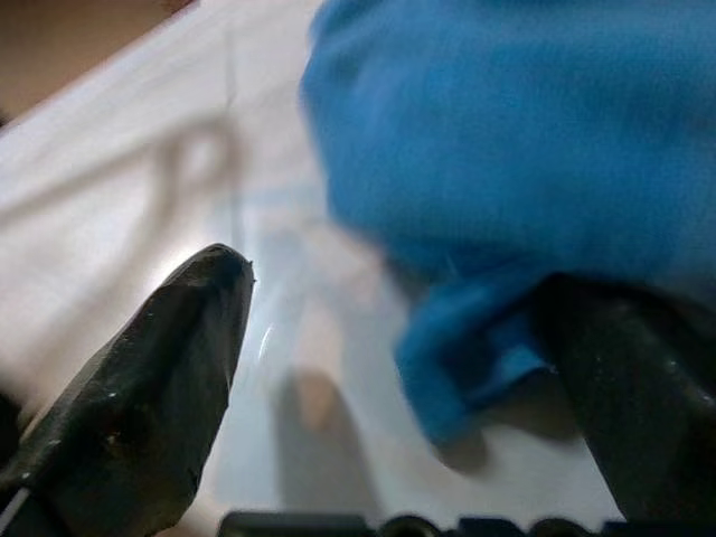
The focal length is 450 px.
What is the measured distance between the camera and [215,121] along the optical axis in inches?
8.31

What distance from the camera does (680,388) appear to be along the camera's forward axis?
0.200ft

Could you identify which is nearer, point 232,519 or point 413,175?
point 232,519

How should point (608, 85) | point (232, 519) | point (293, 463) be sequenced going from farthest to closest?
point (293, 463)
point (608, 85)
point (232, 519)

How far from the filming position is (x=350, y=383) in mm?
118

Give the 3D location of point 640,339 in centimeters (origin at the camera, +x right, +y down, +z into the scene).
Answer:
(4.3, 1.1, 6.9)

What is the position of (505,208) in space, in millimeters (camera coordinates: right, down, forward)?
(26, -10, 79)

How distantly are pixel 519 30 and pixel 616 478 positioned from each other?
8.0 cm

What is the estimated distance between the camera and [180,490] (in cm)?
7.0

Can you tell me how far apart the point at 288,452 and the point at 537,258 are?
0.238 ft

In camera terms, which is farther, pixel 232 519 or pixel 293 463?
pixel 293 463

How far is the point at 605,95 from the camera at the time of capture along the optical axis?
0.073 metres

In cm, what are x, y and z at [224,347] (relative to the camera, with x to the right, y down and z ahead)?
(-2.4, 1.5, 8.2)

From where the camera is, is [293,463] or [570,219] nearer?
[570,219]

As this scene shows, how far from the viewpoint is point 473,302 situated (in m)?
0.088

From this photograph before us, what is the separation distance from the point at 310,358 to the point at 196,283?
5.3 cm

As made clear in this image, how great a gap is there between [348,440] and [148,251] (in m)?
0.113

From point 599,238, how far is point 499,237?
0.016 m

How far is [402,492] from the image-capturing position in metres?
0.100

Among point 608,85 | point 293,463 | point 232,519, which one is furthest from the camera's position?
point 293,463

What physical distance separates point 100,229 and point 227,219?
0.193 feet

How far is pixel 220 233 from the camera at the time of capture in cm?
16.8

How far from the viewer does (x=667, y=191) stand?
0.069m
